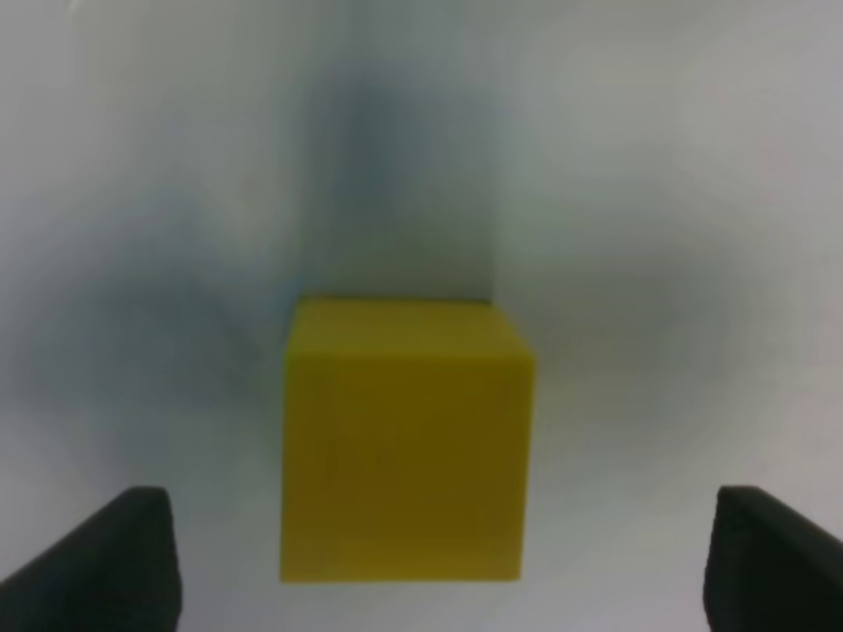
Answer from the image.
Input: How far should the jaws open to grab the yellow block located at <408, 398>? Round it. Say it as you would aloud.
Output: Four centimetres
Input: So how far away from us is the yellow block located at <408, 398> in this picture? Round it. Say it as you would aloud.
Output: Thirteen centimetres
